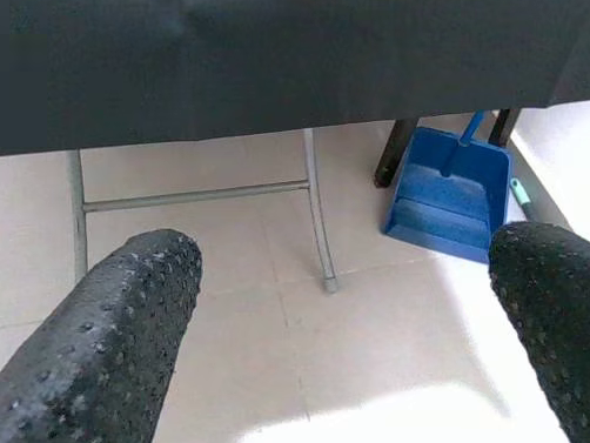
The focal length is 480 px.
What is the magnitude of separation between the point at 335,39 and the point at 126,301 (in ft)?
0.846

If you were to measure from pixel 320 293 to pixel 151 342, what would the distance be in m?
0.836

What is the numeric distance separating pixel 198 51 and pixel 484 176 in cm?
84.0

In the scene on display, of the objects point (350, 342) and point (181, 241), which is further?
point (350, 342)

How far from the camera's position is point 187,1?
10.25 inches

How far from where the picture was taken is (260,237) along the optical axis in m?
0.945

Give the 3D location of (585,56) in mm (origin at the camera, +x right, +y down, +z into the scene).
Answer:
(216, -122, 347)

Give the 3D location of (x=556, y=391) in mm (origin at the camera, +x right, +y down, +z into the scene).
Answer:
(41, 27, 76)

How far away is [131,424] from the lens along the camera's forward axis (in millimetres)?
69

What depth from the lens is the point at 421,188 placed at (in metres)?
0.994

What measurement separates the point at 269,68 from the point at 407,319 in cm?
68.8

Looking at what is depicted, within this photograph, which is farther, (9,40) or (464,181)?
(464,181)

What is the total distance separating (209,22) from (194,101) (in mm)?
50

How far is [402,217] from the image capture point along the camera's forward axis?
95.2 cm

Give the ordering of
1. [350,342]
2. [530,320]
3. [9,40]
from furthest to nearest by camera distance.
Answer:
1. [350,342]
2. [9,40]
3. [530,320]

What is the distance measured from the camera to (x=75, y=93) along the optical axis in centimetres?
27.8

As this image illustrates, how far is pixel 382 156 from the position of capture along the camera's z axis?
97.5cm

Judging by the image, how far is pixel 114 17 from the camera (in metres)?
0.257

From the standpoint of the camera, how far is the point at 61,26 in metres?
0.254

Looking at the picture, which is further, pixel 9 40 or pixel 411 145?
pixel 411 145

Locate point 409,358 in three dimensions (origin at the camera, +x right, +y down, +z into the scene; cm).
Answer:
(20.3, 24.1, 85.5)

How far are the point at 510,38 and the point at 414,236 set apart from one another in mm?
646

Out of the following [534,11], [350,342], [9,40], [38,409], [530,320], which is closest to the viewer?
[38,409]
